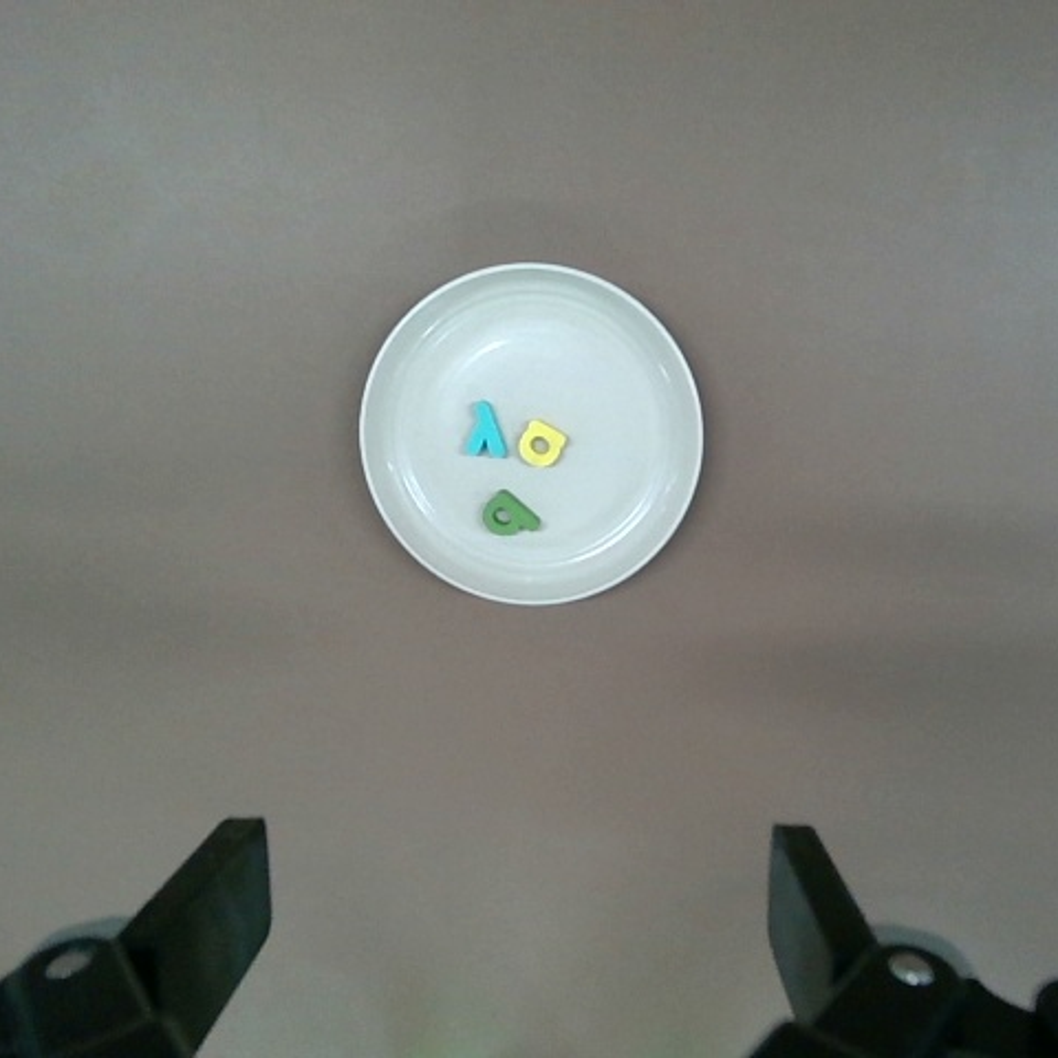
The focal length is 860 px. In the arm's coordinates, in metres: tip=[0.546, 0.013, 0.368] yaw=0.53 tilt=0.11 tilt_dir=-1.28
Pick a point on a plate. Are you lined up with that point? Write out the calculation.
Plate: pixel (545, 342)
Where the gripper would land: (574, 499)
Error right in the picture ≈ -0.016 m
Error up in the picture ≈ 0.094 m
Picture right, in the arm's axes = (cos(yaw), sin(yaw)) = (cos(0.53), sin(0.53)) = (0.863, 0.506)
Picture up, in the arm's axes = (-sin(yaw), cos(yaw)) = (-0.506, 0.863)
Move = error right × picture right + error up × picture up = -0.016 × (0.863, 0.506) + 0.094 × (-0.506, 0.863) = (-0.061, 0.073) m
New position = tip + move = (0.546, 0.013) + (-0.061, 0.073) = (0.485, 0.086) m
Length of the move = √((-0.061)² + 0.073²) = 0.095 m
Lined up (within 0.02 m)? 0.095 ≥ 0.02, so no
